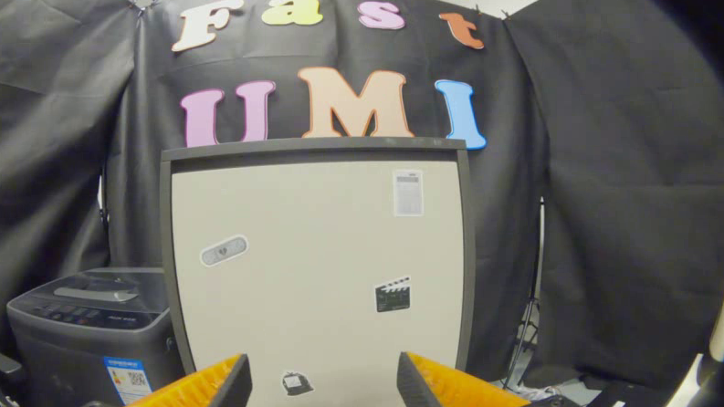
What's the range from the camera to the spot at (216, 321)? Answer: About 28.4 centimeters.
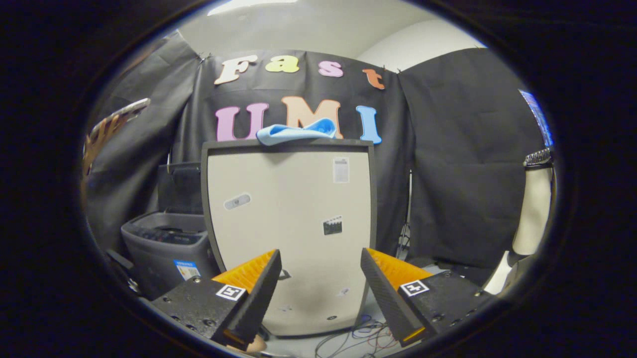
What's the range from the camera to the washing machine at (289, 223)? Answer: About 31.6 centimeters.
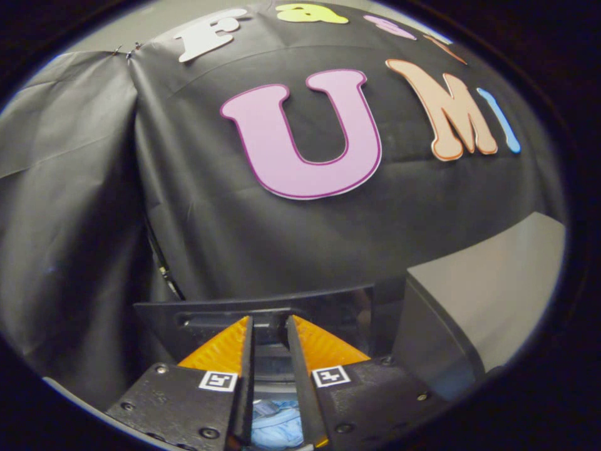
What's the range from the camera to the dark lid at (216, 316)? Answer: About 20.3 centimeters.
